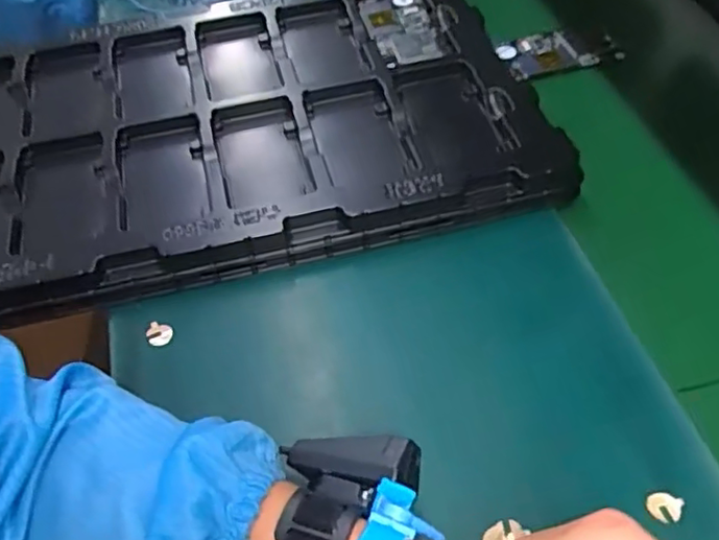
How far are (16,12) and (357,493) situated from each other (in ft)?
2.889

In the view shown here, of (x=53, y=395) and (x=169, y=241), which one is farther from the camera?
(x=169, y=241)

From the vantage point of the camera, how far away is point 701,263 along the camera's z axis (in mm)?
577

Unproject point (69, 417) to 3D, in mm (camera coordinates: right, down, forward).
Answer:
(-153, 78, 341)

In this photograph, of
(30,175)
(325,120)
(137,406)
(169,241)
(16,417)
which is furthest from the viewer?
(325,120)

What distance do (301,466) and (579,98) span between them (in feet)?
1.355

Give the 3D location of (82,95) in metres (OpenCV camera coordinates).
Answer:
(-0.243, -0.153, 0.571)

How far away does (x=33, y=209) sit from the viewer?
48.7 cm

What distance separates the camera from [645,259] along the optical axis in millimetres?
585

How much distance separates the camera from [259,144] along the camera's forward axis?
0.553 meters

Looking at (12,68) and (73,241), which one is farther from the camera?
(12,68)

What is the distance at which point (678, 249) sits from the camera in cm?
58.0

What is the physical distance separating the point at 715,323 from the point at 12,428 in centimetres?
53.5

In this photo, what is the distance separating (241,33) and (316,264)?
258 mm

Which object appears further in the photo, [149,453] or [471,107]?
[471,107]

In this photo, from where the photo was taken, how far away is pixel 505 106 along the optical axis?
21.80 inches

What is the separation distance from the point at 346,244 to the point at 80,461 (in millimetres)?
243

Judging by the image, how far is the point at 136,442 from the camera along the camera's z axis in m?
0.342

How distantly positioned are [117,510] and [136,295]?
18.1cm

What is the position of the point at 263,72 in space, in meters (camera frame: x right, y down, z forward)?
(-0.092, -0.187, 0.628)

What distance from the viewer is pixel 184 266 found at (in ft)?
1.527

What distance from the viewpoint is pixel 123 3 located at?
0.662 metres

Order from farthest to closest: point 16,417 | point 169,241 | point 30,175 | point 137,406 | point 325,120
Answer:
1. point 325,120
2. point 30,175
3. point 169,241
4. point 137,406
5. point 16,417
